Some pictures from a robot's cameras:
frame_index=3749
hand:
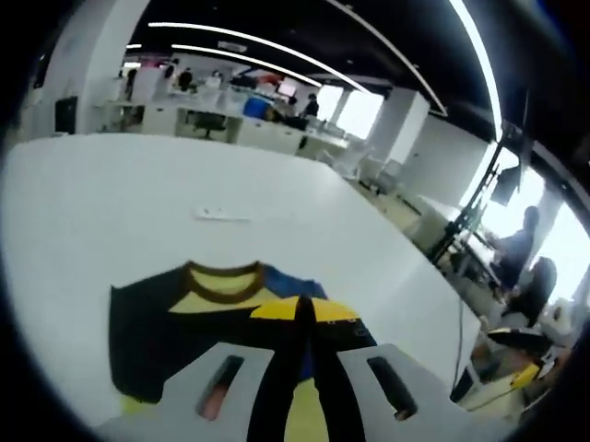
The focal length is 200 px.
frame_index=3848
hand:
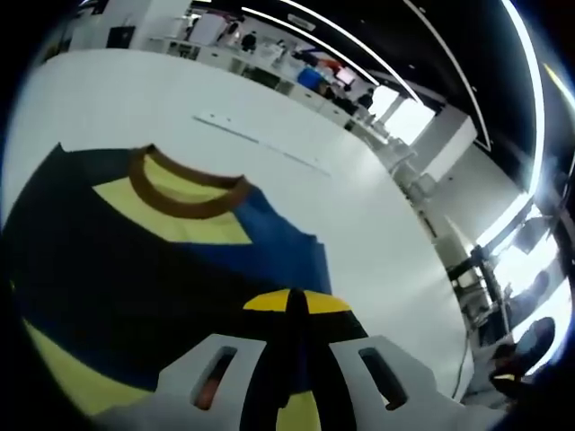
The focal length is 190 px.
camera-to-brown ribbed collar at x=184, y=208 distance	152 millimetres
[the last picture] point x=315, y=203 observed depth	283 millimetres
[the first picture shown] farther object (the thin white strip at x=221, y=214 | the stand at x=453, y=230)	The stand
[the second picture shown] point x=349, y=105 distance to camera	2158 millimetres
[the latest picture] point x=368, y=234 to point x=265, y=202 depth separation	97 millimetres
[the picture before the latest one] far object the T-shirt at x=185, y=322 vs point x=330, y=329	The T-shirt at x=185, y=322
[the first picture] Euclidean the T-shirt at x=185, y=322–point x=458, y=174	5033 millimetres
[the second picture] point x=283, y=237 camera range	195 millimetres
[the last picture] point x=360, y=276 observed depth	226 millimetres
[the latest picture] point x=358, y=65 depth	5612 millimetres
